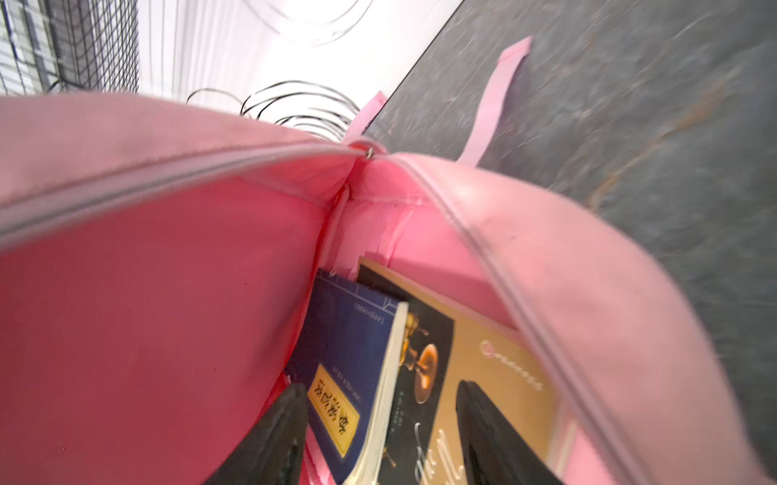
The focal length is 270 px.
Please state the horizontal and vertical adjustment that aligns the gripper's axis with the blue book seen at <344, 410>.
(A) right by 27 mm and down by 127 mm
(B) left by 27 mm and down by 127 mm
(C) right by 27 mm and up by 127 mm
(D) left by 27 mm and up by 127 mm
B
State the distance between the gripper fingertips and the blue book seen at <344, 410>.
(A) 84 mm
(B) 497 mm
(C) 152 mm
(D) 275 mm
C
